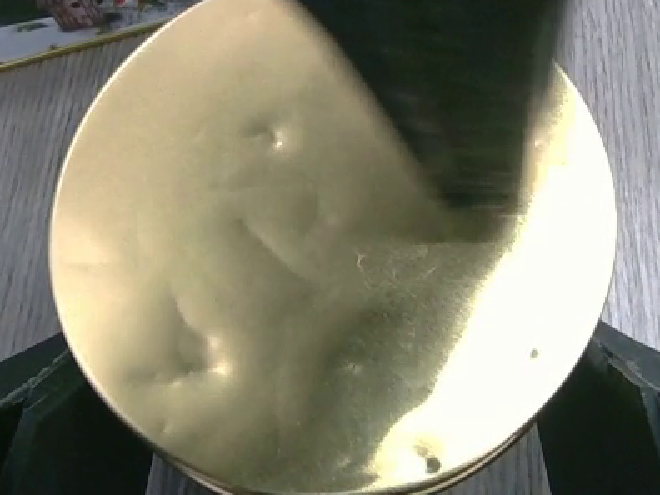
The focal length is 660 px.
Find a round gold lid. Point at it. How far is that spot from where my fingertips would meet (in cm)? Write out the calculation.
Where the fingertips would meet: at (348, 302), depth ≈ 14.9 cm
Round gold lid: at (279, 309), depth ≈ 8.8 cm
Forward = object depth − fingertip depth = 8.8 − 14.9 = -6.1 cm
Right of the fingertips ≈ -0.8 cm
Down from the fingertips ≈ -0.7 cm
Total distance = √(forward² + right² + down²) = √((-6.1)² + (-0.8)² + (-0.7)²) = 6.2 cm
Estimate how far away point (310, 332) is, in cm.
8.7
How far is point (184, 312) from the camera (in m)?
0.09
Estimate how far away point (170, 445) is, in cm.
8.3
